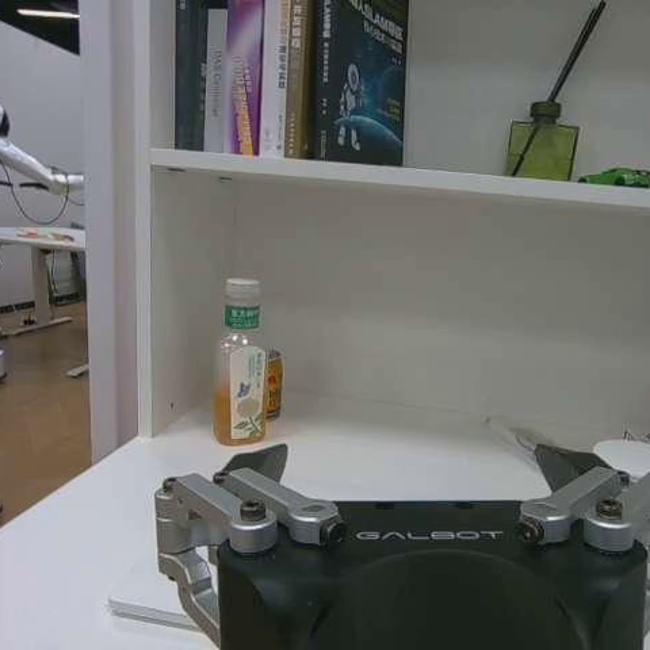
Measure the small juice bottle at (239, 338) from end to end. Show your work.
True span ≈ 20.2 cm
Opposite edges: (239, 279), (239, 443)
Apparent span = 443 - 279 = 164 px
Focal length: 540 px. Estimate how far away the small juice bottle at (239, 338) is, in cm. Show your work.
Distance from the camera = focal length × true span / apparent span = 540 × 20.2 / 164 = 66.5 cm
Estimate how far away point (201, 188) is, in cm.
71.2
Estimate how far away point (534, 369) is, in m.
0.82
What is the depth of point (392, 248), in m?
0.81
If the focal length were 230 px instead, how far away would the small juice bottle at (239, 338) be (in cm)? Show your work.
Distance from the camera = focal length × true span / apparent span = 230 × 20.2 / 164 = 28.3 cm
